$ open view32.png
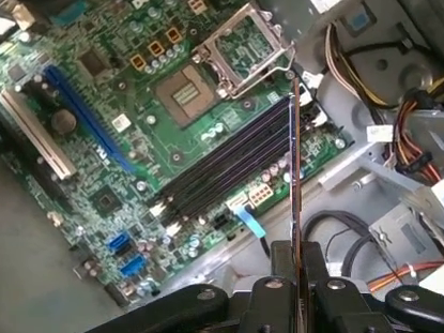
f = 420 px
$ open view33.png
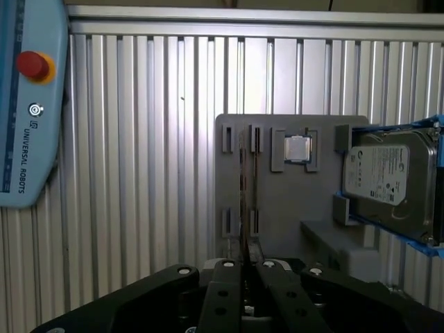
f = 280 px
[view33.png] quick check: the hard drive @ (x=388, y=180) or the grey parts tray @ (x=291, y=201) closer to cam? the hard drive
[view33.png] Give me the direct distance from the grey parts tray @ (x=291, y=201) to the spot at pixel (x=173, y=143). 17.6 centimetres
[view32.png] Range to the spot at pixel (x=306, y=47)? 35.3 centimetres
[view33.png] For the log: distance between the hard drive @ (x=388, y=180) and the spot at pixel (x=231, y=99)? 20.8 centimetres
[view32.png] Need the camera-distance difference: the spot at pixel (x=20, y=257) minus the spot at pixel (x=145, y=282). -5.1 centimetres
